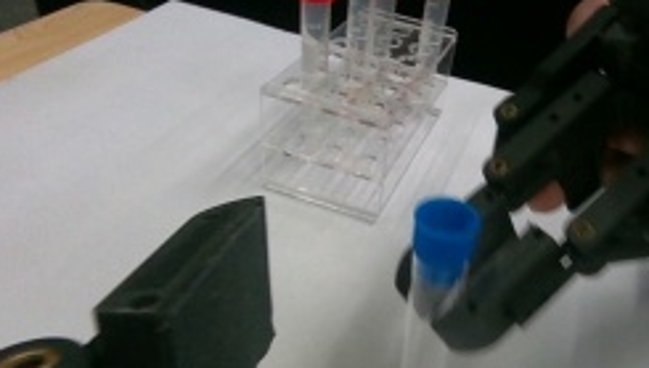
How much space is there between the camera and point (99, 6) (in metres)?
0.643

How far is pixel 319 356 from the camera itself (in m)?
0.281

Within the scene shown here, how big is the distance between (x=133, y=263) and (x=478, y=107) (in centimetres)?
30.6

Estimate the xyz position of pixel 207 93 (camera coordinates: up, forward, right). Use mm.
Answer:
(70, 478, -89)

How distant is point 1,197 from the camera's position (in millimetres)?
366

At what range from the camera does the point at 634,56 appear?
172mm

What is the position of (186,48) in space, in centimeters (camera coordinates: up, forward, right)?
(11.8, 53.9, -11.7)

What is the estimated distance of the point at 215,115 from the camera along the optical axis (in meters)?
0.453

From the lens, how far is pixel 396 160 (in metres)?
0.399

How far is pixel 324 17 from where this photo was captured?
1.125 feet

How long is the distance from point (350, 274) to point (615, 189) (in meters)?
0.195

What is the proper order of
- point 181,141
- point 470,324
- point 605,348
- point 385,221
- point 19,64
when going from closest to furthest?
point 470,324, point 605,348, point 385,221, point 181,141, point 19,64

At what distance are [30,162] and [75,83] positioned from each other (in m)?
0.105

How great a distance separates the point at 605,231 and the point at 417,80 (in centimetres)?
25.7

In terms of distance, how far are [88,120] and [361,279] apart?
23.6cm

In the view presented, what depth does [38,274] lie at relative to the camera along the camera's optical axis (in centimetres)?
31.9

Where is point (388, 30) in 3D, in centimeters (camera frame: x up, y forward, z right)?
(10.3, 39.1, 4.4)

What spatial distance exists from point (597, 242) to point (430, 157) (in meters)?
0.284

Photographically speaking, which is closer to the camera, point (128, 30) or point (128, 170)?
point (128, 170)

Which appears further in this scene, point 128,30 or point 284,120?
point 128,30

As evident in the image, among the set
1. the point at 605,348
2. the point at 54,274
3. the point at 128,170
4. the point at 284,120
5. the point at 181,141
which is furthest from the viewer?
the point at 284,120

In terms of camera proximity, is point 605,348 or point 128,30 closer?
point 605,348

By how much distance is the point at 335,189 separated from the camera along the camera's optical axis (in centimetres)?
38.6
